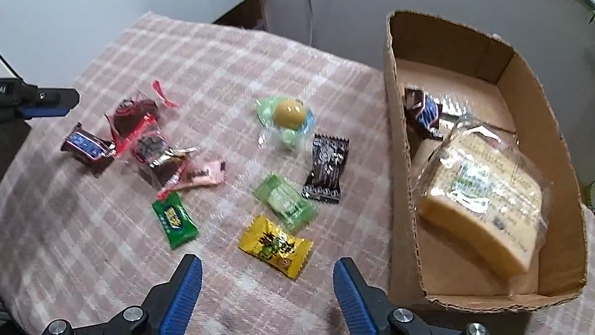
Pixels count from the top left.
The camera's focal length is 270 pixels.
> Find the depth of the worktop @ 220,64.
27cm.
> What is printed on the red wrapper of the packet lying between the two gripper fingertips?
That packet is yellow, not red
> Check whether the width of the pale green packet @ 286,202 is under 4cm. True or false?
True.
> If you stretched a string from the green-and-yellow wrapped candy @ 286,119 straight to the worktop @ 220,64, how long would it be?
12cm.
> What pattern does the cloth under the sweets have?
A checked pattern
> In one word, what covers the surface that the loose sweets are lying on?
Tablecloth
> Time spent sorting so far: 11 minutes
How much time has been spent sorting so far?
So far, 11 minutes have been spent sorting.
